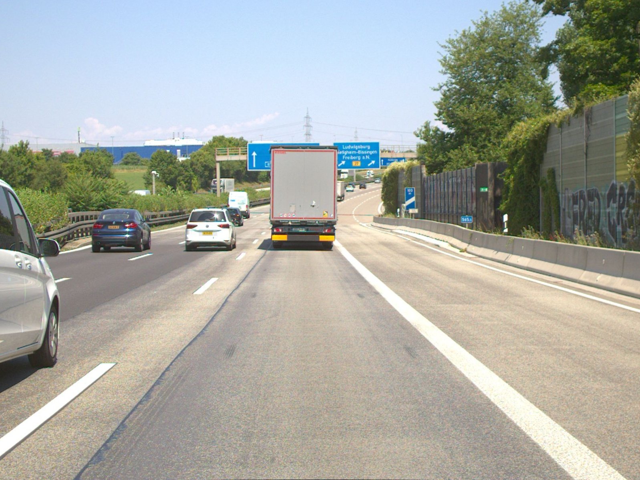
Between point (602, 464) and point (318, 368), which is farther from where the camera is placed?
point (318, 368)

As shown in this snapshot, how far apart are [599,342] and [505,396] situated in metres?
5.13

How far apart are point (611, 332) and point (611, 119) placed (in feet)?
74.0

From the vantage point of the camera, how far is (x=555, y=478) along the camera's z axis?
795 centimetres

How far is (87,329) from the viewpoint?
57.7 feet

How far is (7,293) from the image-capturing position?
36.1 ft

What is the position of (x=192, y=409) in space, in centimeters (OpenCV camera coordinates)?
(-97, 128, 1046)

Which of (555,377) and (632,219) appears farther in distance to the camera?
(632,219)

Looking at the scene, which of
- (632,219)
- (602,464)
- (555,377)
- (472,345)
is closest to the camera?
(602,464)

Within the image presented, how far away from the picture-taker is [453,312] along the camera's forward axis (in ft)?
68.4

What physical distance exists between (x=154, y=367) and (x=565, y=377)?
3.94 meters

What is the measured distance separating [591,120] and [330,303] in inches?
858

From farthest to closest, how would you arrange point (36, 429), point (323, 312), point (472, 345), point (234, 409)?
point (323, 312), point (472, 345), point (234, 409), point (36, 429)

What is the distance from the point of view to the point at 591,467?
27.2 feet

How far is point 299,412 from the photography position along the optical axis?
1040 centimetres

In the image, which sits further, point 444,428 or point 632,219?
point 632,219

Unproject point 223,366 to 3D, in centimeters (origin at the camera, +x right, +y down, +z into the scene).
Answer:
(-95, 123, 1349)

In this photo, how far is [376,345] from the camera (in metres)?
15.7

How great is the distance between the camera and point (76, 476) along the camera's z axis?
776cm

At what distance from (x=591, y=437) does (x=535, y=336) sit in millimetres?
7755

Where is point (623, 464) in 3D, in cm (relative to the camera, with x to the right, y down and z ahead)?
(185, 136, 835)

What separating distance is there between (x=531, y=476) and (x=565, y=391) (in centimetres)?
392

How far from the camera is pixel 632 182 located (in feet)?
121
